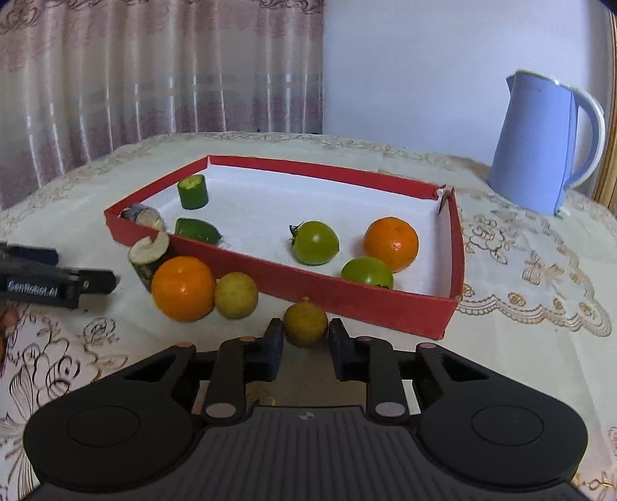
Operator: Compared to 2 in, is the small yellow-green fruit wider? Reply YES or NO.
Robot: NO.
